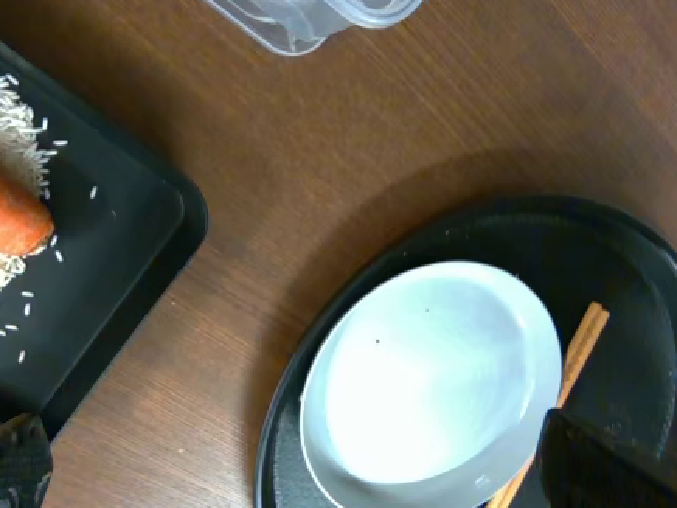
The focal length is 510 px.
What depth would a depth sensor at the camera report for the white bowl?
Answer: 34.6 cm
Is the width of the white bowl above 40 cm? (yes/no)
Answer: no
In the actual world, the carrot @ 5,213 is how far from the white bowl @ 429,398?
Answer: 27.8 cm
